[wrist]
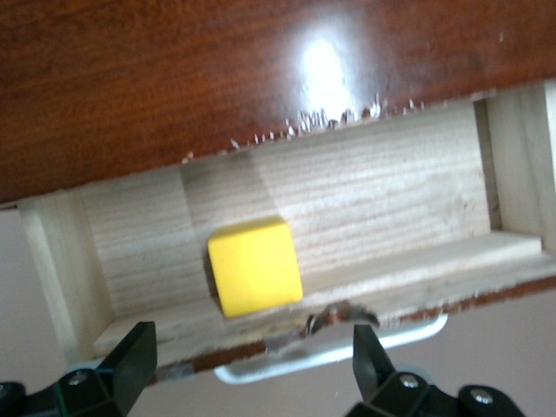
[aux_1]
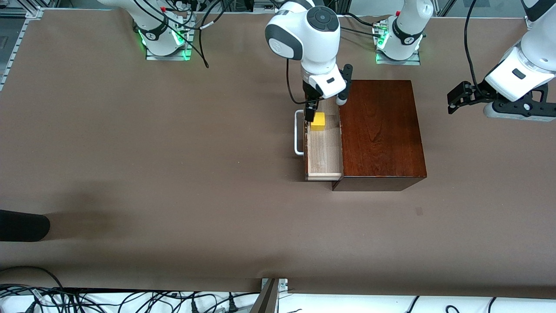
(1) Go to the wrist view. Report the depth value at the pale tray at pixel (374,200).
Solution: Its depth is about 25 cm.
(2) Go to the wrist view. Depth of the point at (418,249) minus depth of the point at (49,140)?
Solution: 11 cm farther.
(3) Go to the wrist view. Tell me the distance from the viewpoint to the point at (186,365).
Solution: The depth is 19 cm.
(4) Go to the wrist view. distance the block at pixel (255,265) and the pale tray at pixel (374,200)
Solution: Roughly 11 cm.
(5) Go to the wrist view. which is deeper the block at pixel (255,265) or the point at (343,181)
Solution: The point at (343,181) is the farther one.
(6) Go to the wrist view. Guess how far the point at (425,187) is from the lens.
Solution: 26 cm or so.
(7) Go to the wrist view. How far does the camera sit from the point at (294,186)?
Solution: Its depth is about 25 cm.
